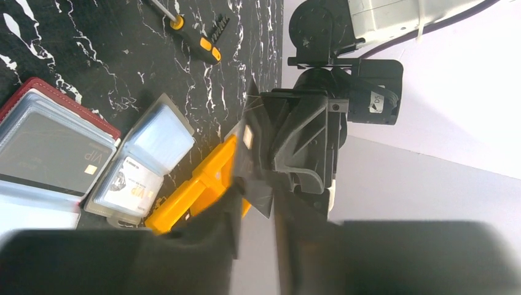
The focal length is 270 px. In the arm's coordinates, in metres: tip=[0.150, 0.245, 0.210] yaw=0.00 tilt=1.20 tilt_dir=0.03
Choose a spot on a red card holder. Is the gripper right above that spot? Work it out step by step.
Red card holder: at (37, 101)
Where the gripper would land: (22, 109)
Offset right in the image ≈ 0.011 m
Offset up in the image ≈ 0.000 m
Image right, in the arm's axes = (cos(yaw), sin(yaw)) = (cos(0.00), sin(0.00)) = (1.000, 0.000)
Image up, in the arm's axes = (-sin(yaw), cos(yaw)) = (0.000, 1.000)
Move = offset right × image right + offset up × image up = 0.011 × (1.000, 0.000) + 0.000 × (0.000, 1.000) = (0.011, 0.000) m
Goal = tip + move = (0.150, 0.245) + (0.011, 0.000) = (0.161, 0.245) m
Length of the move = √(0.011² + 0.000²) = 0.011 m
Lined up (within 0.02 m)? 0.011 < 0.02, so yes
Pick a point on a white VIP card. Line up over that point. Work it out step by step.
White VIP card: at (126, 184)
Where the gripper would land: (22, 109)
Offset right in the image ≈ 0.033 m
Offset up in the image ≈ -0.139 m
Image right, in the arm's axes = (cos(yaw), sin(yaw)) = (cos(0.00), sin(0.00)) = (1.000, 0.000)
Image up, in the arm's axes = (-sin(yaw), cos(yaw)) = (0.000, 1.000)
Move = offset right × image right + offset up × image up = 0.033 × (1.000, 0.000) + (-0.139) × (0.000, 1.000) = (0.033, -0.139) m
Goal = tip + move = (0.150, 0.245) + (0.033, -0.139) = (0.183, 0.106) m
Length of the move = √(0.033² + (-0.139)²) = 0.143 m
Already lined up (within 0.02 m)? 0.143 ≥ 0.02, so no
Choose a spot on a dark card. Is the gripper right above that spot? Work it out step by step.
Dark card: at (52, 161)
Where the gripper would land: (22, 109)
Offset right in the image ≈ -0.009 m, ignoring height (the point only appears right of the landing spot because of the viewpoint)
Offset up in the image ≈ -0.047 m
Image right, in the arm's axes = (cos(yaw), sin(yaw)) = (cos(0.00), sin(0.00)) = (1.000, 0.000)
Image up, in the arm's axes = (-sin(yaw), cos(yaw)) = (0.000, 1.000)
Move = offset right × image right + offset up × image up = -0.009 × (1.000, 0.000) + (-0.047) × (0.000, 1.000) = (-0.009, -0.047) m
Goal = tip + move = (0.150, 0.245) + (-0.009, -0.047) = (0.141, 0.198) m
Length of the move = √((-0.009)² + (-0.047)²) = 0.048 m
Lined up (within 0.02 m)? 0.048 ≥ 0.02, so no
